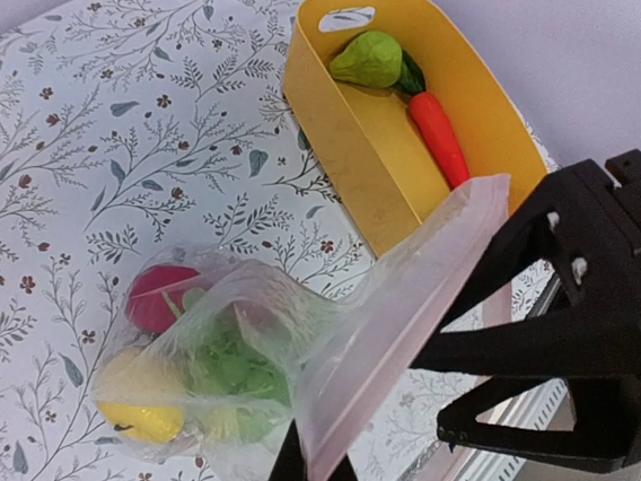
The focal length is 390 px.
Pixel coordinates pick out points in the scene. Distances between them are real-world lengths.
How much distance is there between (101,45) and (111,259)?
0.26 meters

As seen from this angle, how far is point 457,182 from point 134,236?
14.49 inches

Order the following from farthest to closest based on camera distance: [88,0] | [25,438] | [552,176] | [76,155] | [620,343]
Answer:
1. [88,0]
2. [76,155]
3. [25,438]
4. [552,176]
5. [620,343]

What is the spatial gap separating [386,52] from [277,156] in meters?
0.18

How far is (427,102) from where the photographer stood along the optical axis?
0.44 m

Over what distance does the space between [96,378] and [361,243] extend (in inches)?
11.64

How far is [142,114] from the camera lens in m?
0.36

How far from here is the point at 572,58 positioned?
0.50 metres

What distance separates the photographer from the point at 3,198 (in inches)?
11.54

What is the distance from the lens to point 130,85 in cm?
36.7

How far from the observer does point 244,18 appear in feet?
1.44

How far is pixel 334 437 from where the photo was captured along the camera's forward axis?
0.257ft

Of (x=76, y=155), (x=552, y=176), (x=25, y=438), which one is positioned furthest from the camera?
(x=76, y=155)

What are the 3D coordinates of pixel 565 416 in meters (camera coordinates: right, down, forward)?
(0.360, 0.257, 0.446)

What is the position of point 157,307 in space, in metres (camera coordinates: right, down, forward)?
(-0.120, 0.050, 0.264)

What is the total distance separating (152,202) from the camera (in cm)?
34.6

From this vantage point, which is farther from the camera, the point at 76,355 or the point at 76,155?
the point at 76,155

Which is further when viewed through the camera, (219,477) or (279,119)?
(279,119)

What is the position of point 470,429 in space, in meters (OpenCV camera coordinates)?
(0.061, 0.077, 0.136)

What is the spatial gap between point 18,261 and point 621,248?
1.367 feet

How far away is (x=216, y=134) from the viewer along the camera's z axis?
38.5 cm

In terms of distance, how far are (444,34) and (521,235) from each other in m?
0.40

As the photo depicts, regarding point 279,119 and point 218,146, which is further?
point 279,119
